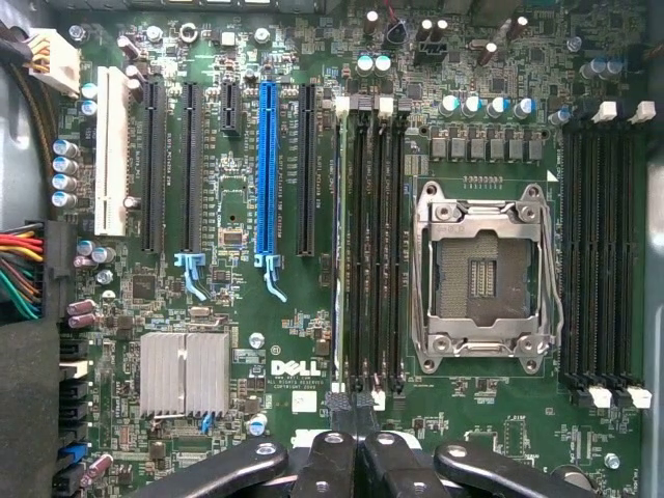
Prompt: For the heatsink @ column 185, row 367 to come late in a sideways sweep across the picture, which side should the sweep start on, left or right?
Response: Right.

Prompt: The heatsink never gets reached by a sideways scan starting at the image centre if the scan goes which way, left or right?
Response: Right.

